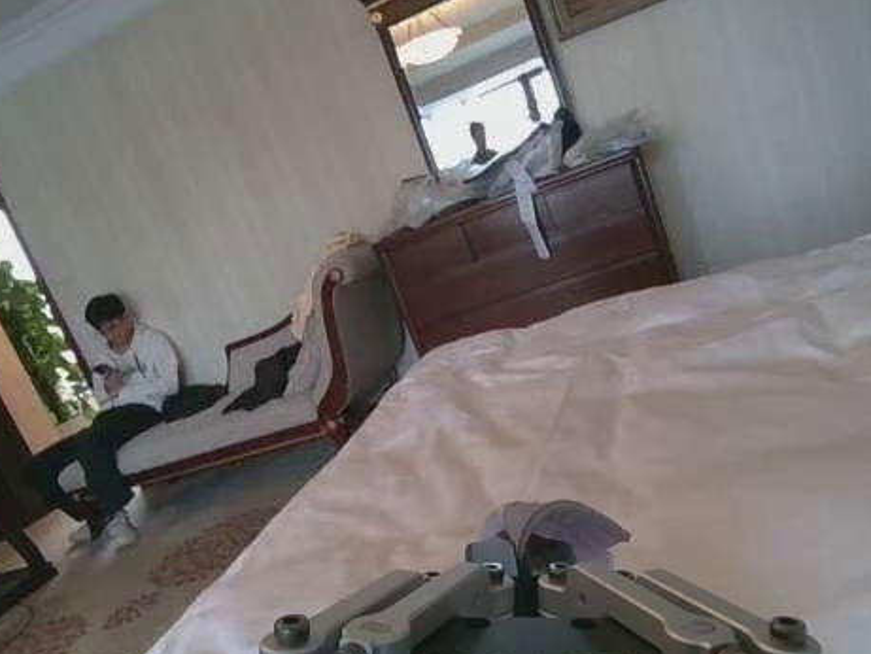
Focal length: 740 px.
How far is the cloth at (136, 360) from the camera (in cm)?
420.6
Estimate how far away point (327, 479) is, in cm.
110.2
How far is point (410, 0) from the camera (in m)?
3.25
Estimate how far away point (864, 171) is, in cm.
312.7
